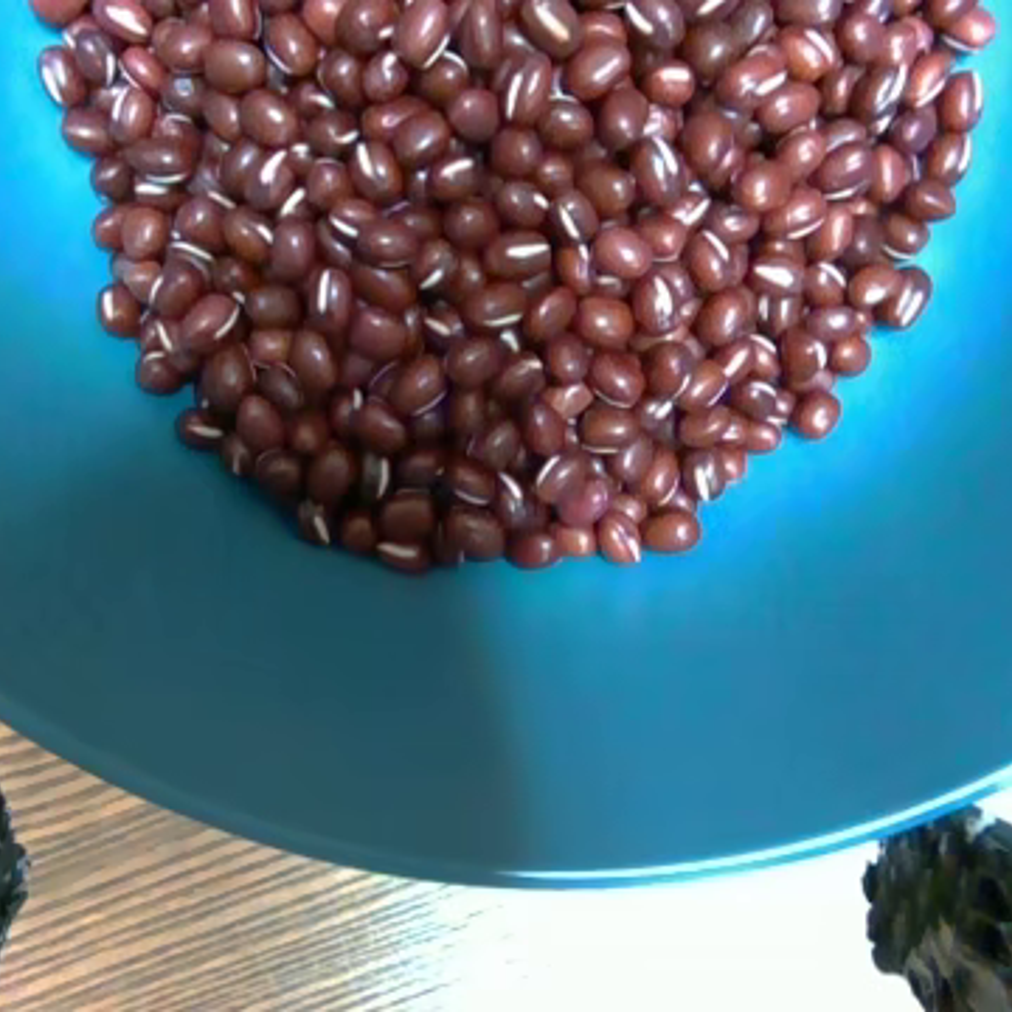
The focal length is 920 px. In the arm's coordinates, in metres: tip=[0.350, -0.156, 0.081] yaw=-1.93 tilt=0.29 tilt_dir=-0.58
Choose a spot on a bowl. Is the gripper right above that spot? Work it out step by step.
Bowl: pixel (732, 704)
Where the gripper would land: (455, 830)
Error right in the picture ≈ 0.031 m
Error up in the picture ≈ 0.011 m
Picture right, in the arm's axes = (cos(yaw), sin(yaw)) = (cos(-1.93), sin(-1.93)) = (-0.352, -0.936)
Picture up, in the arm's axes = (-sin(yaw), cos(yaw)) = (0.936, -0.352)
Move = error right · picture right + error up · picture up = 0.031 · (-0.352, -0.936) + 0.011 · (0.936, -0.352) = (-0.001, -0.033) m
New position = tip + move = (0.350, -0.156) + (-0.001, -0.033) = (0.349, -0.189) m
Length of the move = √((-0.001)² + (-0.033)²) = 0.033 m
Lined up (within 0.02 m)? 0.033 ≥ 0.02, so no
